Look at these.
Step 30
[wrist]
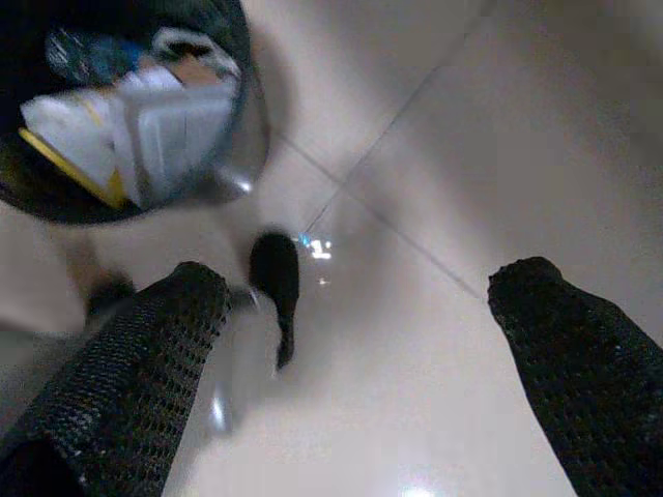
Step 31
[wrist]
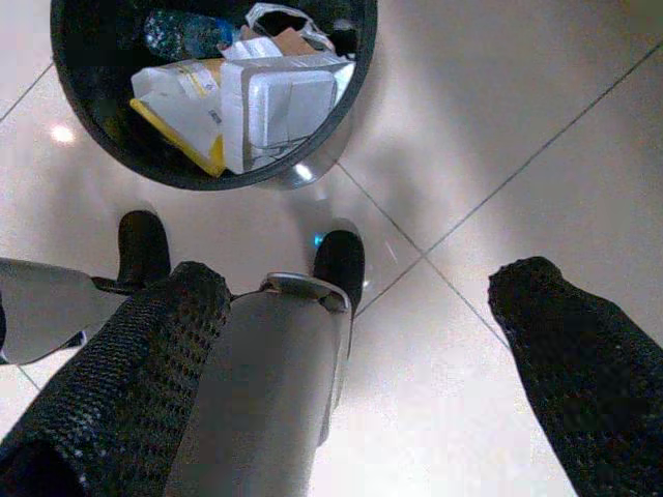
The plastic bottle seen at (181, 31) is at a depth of 43.6 centimeters.
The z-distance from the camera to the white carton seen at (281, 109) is 41.5 centimeters.
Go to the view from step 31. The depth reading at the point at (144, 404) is 6.4 centimeters.
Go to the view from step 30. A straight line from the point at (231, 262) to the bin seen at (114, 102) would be 25.8 centimeters long.
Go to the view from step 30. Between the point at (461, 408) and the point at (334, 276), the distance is 25.6 centimeters.
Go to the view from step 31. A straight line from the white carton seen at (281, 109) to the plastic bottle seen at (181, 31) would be 14.2 centimeters long.
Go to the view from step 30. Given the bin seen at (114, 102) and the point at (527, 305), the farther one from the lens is the bin seen at (114, 102).
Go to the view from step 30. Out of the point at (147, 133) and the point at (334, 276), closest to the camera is the point at (147, 133).
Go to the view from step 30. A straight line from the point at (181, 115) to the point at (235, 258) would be 22.7 centimeters long.
